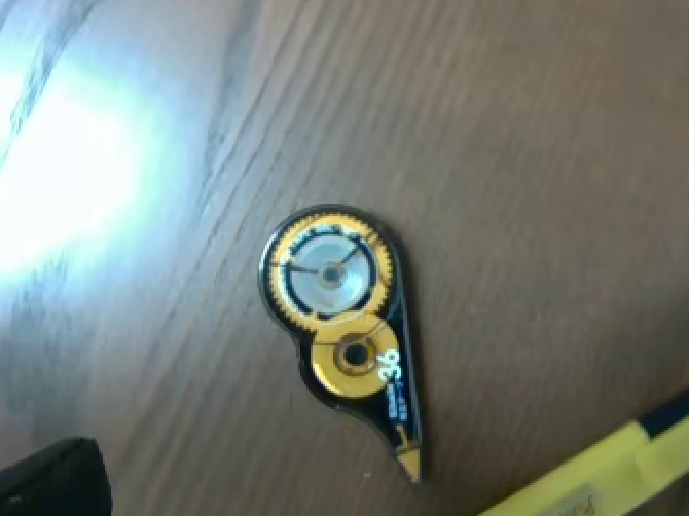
[request] From the wrist camera view, how far is the yellow highlighter from the fingertips (centimetres)?
[reply] 15.9cm, roughly.
